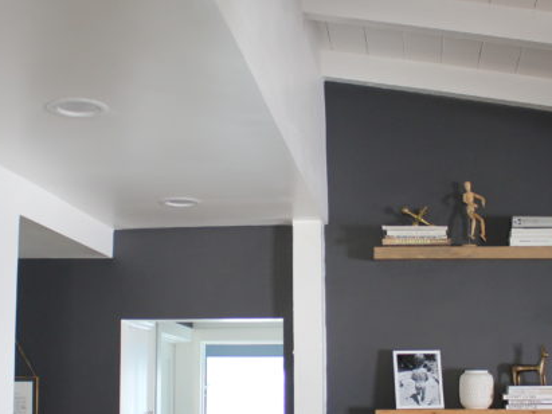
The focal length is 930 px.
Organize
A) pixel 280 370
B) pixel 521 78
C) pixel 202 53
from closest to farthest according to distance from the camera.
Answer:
1. pixel 202 53
2. pixel 521 78
3. pixel 280 370

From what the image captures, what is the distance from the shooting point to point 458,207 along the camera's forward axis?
14.1 ft

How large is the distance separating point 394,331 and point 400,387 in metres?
0.27

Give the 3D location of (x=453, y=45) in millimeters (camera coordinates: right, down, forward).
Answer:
(743, -676, 3909)

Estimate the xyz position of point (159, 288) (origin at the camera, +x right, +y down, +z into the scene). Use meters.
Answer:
(-0.58, 0.40, 4.59)

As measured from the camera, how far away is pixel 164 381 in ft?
17.8

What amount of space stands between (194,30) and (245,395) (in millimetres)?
6103

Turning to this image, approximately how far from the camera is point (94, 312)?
464 centimetres

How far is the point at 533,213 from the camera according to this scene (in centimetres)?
427

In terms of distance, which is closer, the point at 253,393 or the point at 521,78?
the point at 521,78

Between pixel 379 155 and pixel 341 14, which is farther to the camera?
pixel 379 155

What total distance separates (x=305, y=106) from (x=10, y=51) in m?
1.59

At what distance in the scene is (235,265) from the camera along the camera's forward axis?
4.53 meters

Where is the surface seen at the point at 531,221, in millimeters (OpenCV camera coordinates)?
(1136, 63, 4111)

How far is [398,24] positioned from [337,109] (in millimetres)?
947

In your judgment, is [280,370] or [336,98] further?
[280,370]

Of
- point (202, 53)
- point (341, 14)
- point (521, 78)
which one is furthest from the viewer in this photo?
point (521, 78)

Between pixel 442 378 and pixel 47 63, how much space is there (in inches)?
100

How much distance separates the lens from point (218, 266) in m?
4.56

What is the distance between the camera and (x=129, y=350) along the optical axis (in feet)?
15.4

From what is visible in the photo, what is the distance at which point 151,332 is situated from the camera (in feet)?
16.7

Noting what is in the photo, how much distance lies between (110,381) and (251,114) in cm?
232

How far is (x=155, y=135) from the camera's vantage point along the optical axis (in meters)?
2.90
